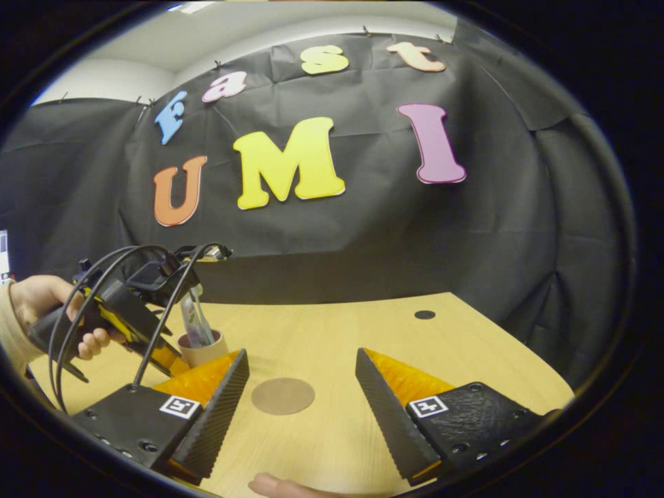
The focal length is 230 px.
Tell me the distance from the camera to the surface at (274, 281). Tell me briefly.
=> The depth is 66.8 centimeters.
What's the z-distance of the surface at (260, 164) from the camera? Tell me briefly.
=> Depth: 65.7 centimeters.
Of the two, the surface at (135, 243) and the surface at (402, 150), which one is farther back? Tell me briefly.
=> Farther: the surface at (135, 243)
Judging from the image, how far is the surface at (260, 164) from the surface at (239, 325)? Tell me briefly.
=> 56.9 centimeters or so.
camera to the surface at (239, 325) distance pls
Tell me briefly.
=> Close to 52.3 centimeters.
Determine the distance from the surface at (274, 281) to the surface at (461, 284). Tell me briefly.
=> 58.1 centimeters
